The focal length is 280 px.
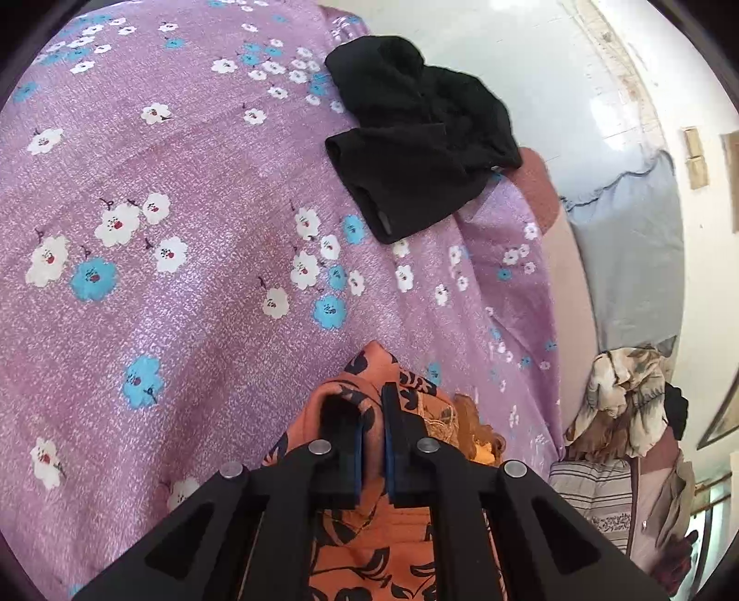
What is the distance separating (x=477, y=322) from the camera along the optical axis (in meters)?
0.357

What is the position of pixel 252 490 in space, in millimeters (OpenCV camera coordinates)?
(-31, 47, 61)

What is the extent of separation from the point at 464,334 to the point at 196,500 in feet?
1.056

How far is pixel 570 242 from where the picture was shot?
1.276 ft

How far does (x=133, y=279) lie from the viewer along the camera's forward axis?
0.096m

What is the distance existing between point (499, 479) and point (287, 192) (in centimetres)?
19.6

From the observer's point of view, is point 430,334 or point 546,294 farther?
point 546,294

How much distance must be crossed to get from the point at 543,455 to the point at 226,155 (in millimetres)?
799

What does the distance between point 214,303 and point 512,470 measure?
141 millimetres

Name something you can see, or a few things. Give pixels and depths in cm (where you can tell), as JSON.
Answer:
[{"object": "grey pillow", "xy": [633, 259]}, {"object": "purple flowered sheet", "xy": [185, 185], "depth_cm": 12.2}, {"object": "crumpled black garment", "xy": [416, 130], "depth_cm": 21.9}]

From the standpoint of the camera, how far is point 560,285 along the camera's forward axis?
0.387 m

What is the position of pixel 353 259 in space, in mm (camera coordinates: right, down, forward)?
(-11, -44, 215)

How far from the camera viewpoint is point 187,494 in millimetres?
88

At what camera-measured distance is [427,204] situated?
0.281 meters

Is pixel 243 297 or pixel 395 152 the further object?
pixel 395 152

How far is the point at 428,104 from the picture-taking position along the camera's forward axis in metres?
0.245

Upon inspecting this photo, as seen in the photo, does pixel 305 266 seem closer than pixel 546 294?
Yes

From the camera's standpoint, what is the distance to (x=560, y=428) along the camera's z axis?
537 mm
